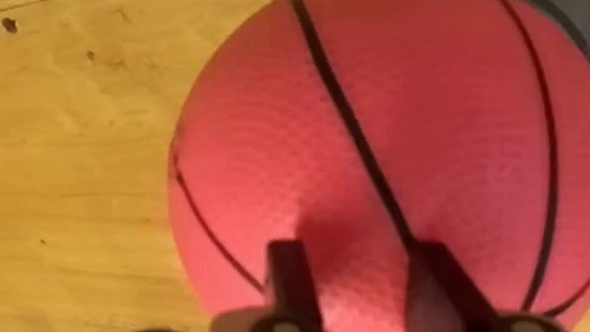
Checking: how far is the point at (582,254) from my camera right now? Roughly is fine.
Maybe 18 cm.
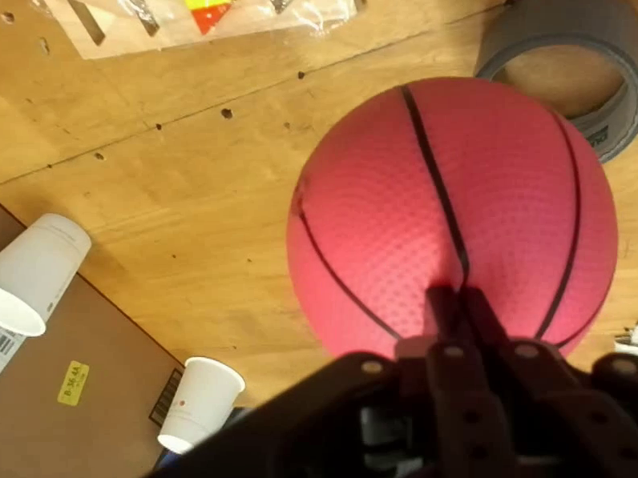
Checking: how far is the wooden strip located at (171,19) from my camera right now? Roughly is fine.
Maybe 38 cm.
